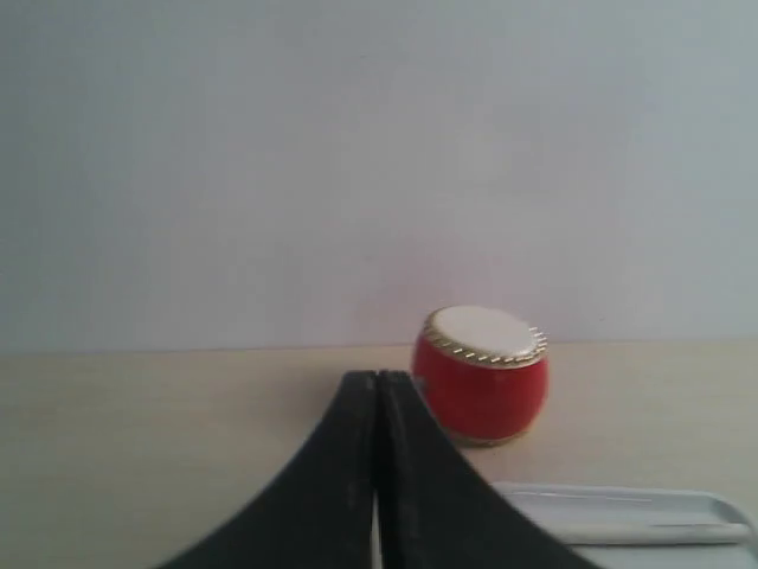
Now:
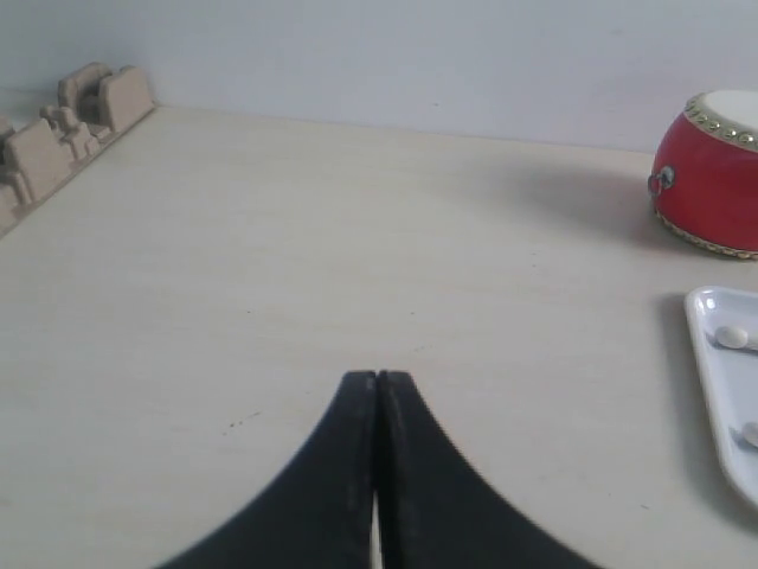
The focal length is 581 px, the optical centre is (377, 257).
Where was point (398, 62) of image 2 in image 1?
[184, 297]
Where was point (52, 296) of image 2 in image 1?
out of view
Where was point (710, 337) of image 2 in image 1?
hidden
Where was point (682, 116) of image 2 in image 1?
[423, 334]
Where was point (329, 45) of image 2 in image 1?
[114, 289]
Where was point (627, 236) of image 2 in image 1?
hidden
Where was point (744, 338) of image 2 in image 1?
hidden
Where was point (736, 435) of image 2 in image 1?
out of view
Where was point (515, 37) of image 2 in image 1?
[288, 268]
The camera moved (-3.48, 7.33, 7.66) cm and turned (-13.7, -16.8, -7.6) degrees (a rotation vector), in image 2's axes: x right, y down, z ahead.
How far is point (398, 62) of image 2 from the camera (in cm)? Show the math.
Same point in image 1: (184, 297)
Lens distortion: small
Without the rotation = (184, 297) rotated by (13.7, 16.8, 7.6) degrees = (365, 144)
Parallax in y = 144 - 62 = 82 px
Pixels from centre = 144 - 257 = -113 px
Depth = (focal length * move down - pixels from centre * move ahead) / parallax = (581 * 7.33 - (-113) * 7.66) / 82 = (4258.73 - (-865.58)) / 82 = 5124.31 / 82 = 62.5 cm
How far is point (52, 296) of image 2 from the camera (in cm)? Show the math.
Same point in image 1: out of view, so can't triangulate
Depth: about 41.0 cm
